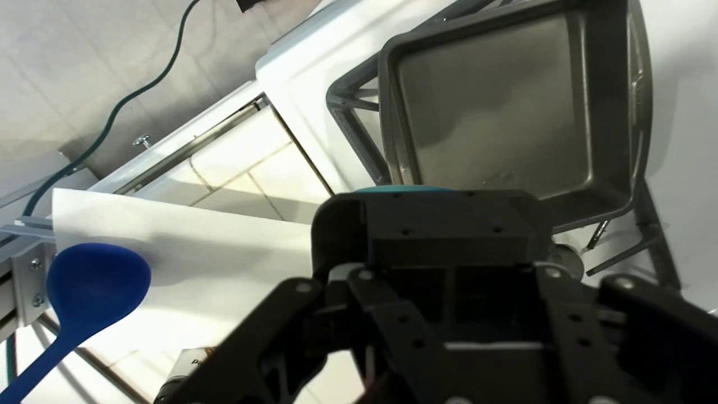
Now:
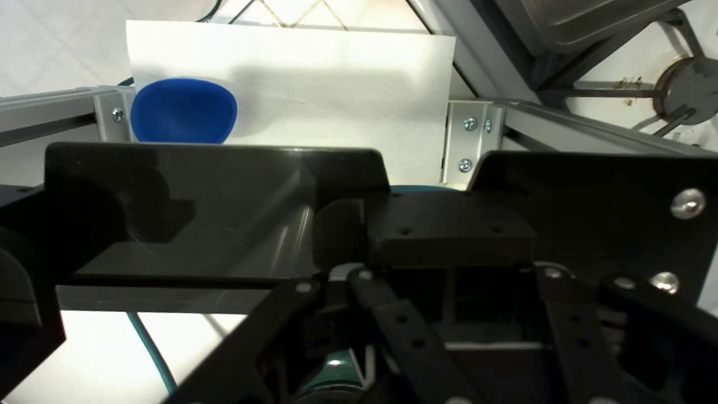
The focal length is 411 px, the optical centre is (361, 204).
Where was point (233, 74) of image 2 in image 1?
[150, 237]
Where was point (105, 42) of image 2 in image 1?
[48, 56]
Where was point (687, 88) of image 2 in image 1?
hidden
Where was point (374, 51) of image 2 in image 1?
[281, 234]
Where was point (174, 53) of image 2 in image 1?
[96, 218]
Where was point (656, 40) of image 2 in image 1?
hidden
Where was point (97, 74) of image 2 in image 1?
[36, 87]
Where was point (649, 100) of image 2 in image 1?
hidden
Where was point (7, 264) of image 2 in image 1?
out of view
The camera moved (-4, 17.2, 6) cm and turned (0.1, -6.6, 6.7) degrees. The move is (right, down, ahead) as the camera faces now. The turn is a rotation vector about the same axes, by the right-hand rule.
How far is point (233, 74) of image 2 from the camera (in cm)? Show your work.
Match in image 1: (150, 237)
Lens distortion: small
Without the rotation = (150, 237) rotated by (-0.1, 6.6, -6.7) degrees = (212, 257)
Parallax in y = 257 − 74 = 183 px
Pixels from centre = 257 − 204 = 53 px
Depth = (focal length × move down − pixels from centre × move ahead) ÷ parallax = (411 × 17.2 − 53 × 6) ÷ 183 = (7069.2 − 318) ÷ 183 = 6751.2 ÷ 183 = 36.9 cm
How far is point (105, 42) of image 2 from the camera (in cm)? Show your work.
Match in image 1: (48, 56)
Lens distortion: small
Without the rotation = (48, 56) rotated by (-0.1, 6.6, -6.7) degrees = (104, 100)
Parallax in y = 100 − 42 = 58 px
Pixels from centre = 100 − 204 = -104 px
Depth = (focal length × move down − pixels from centre × move ahead) ÷ parallax = (411 × 17.2 − (-104) × 6) ÷ 58 = (7069.2 − (-624)) ÷ 58 = 7693.2 ÷ 58 = 132.6 cm
